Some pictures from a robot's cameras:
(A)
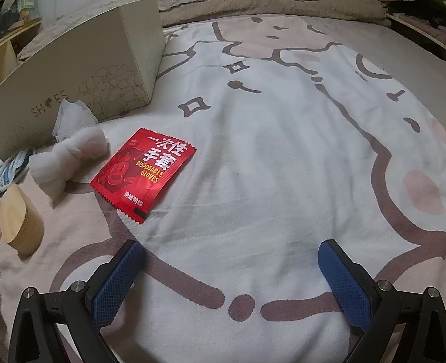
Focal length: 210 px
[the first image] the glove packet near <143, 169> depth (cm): 13.5
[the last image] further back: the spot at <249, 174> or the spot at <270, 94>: spot at <270, 94>
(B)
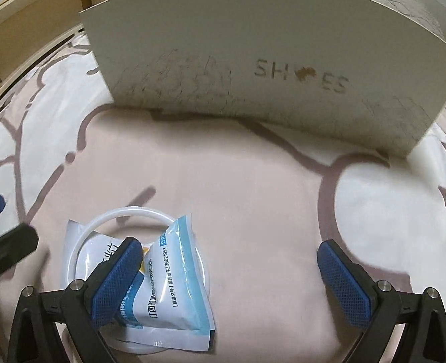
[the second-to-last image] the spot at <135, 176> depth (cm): 13.2
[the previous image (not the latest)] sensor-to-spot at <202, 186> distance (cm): 12.7
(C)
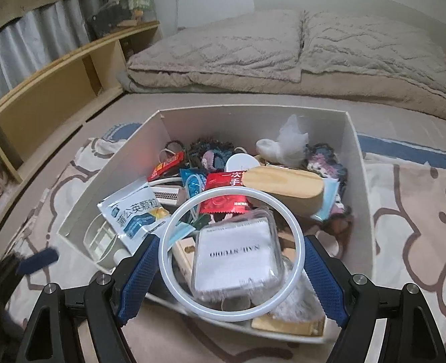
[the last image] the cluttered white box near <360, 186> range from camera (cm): 15.5
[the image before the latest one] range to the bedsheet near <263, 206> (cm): 11.4
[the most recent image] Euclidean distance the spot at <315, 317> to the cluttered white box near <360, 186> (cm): 11.7
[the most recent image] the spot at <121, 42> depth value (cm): 81.1
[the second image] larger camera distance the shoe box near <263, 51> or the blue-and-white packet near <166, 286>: shoe box
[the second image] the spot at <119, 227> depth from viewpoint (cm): 11.1
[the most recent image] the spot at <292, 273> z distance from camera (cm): 9.7
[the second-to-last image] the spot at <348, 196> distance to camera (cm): 11.3
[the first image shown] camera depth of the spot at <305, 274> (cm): 8.7
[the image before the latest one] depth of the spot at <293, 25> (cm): 10.6
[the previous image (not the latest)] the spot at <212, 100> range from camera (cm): 18.0
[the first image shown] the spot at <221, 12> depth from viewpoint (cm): 57.8
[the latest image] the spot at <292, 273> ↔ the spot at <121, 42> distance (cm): 120.2
